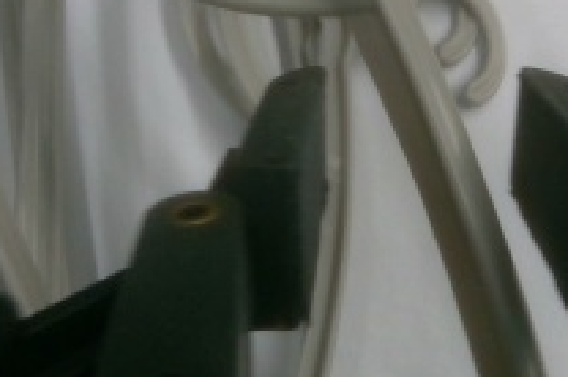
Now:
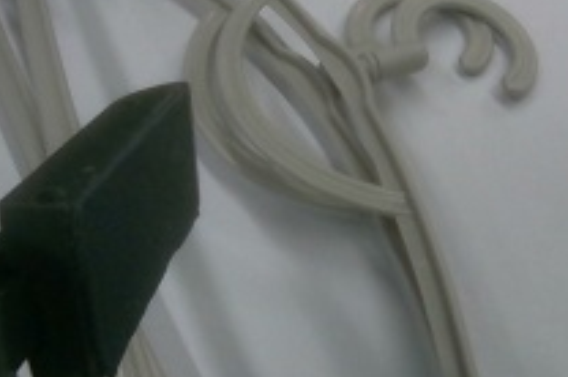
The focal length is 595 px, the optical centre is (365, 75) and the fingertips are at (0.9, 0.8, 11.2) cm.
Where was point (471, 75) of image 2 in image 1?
[443, 64]
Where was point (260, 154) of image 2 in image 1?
[224, 54]
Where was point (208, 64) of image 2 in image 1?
out of view
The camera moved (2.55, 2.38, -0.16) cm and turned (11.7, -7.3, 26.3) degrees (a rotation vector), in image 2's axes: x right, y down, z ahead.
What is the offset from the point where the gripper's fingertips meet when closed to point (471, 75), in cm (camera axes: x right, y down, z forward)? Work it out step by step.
In image 1: (443, 64)
Lens distortion: small
With the camera's turn undone = (443, 64) rotated by (-11.7, 7.3, -26.3) degrees = (535, 131)
Disparity in x = 535 - 471 = 64 px
Pixels from centre = 535 - 365 = 170 px
Depth = (focal length * move right - pixels from centre * move ahead) / disparity = (595 * 2.55 - 170 * (-0.16)) / 64 = (1517.25 - (-27.2)) / 64 = 1544.45 / 64 = 24.1 cm
Right of the camera = (x - centre x) * depth / focal length = (471 - 365) * 24.1 / 595 = 4.3 cm
Down from the camera = (y - centre y) * depth / focal length = (75 - 75) * 24.1 / 595 = 0.0 cm
From the fingertips = (right, down, depth) - fingertips = (4.3, 0.0, 24.1) - (0.9, 0.8, 11.2) = (3.4, -0.8, 12.9) cm
If I closed now, would that point be between the fingertips? no
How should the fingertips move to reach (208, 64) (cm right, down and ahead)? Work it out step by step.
In image 1: out of view, so can't triangulate
Estimated depth ≈ 23.5 cm
Right of the camera = (x - centre x) * depth / focal length = (208 - 365) * 23.5 / 595 = -6.2 cm
Down from the camera = (y - centre y) * depth / focal length = (64 - 75) * 23.5 / 595 = -0.4 cm
From the fingertips = (right, down, depth) - fingertips = (-6.2, -0.4, 23.5) - (0.9, 0.8, 11.2) = (-7.1, -1.2, 12.3) cm
If I closed now, would that point be between the fingertips? no
